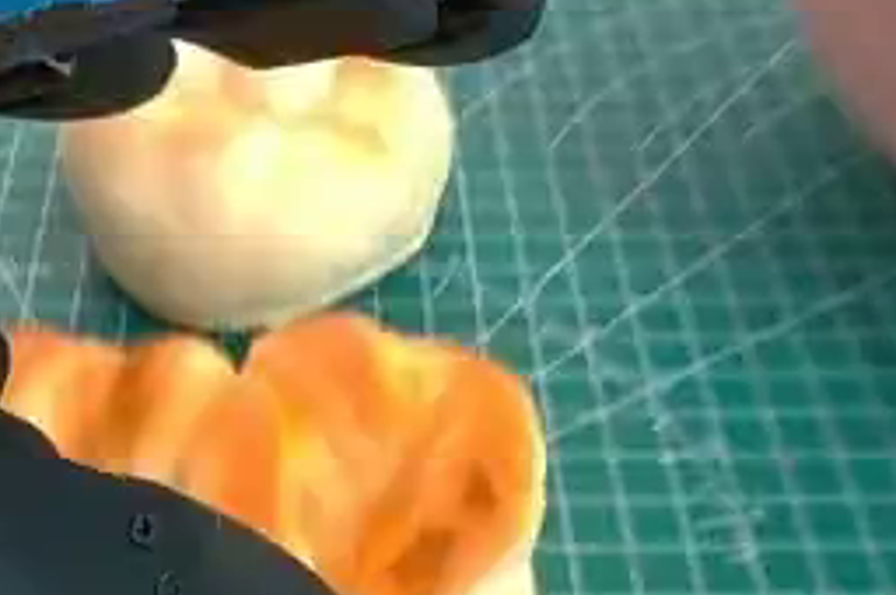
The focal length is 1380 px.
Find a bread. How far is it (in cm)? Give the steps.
Position in the image: (246, 197)
Opposite edges: (69, 180), (439, 204)
Size in pixels = sqrt((439 - 69)^2 + (204 - 180)^2) = 371 px
True size ≈ 7.0 cm
Depth = focal length * true size / size in pixels = 1380 * 7.0 / 371 = 26.0 cm
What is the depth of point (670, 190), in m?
0.29
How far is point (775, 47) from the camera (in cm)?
32.9
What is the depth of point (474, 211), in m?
0.29
